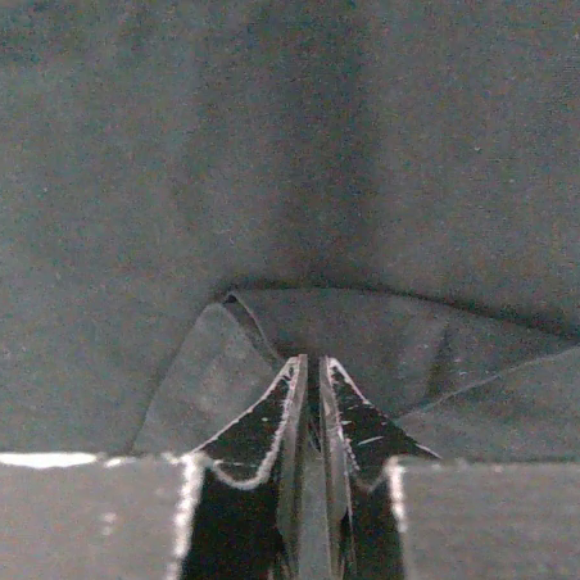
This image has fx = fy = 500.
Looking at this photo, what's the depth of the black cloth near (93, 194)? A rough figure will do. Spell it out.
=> eighteen centimetres
